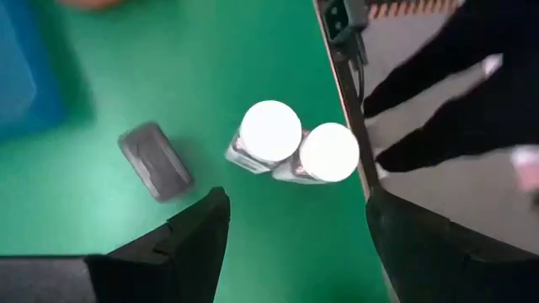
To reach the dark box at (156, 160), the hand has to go left.
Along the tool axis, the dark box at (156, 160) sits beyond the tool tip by 3 inches.
